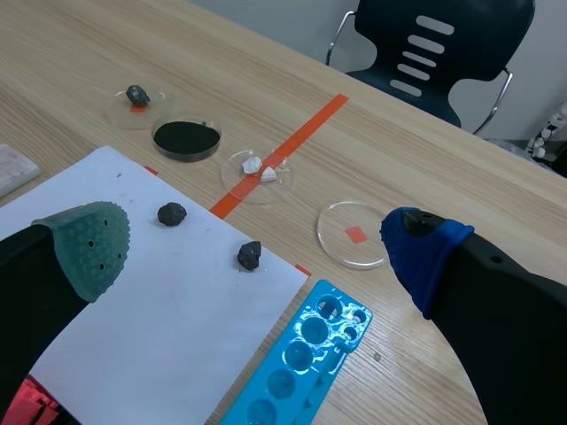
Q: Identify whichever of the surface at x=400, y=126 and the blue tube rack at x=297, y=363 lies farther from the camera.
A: The surface at x=400, y=126.
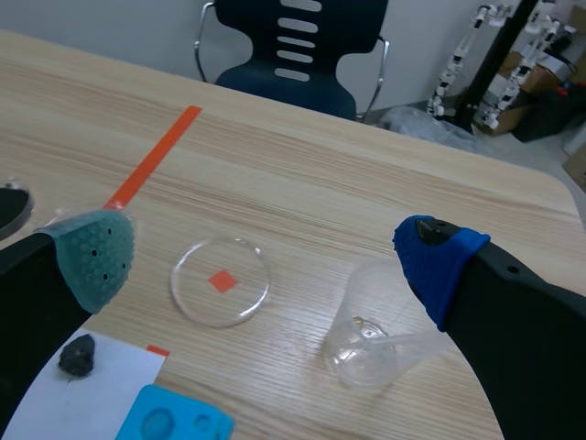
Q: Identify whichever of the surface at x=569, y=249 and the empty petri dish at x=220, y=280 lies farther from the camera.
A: The surface at x=569, y=249.
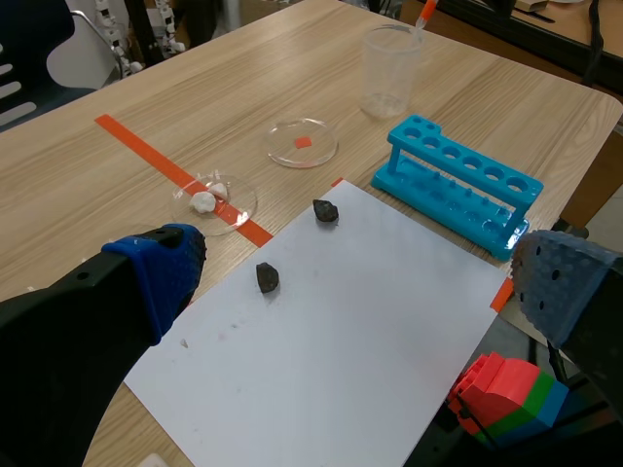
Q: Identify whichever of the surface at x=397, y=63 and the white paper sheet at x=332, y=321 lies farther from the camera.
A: The surface at x=397, y=63.
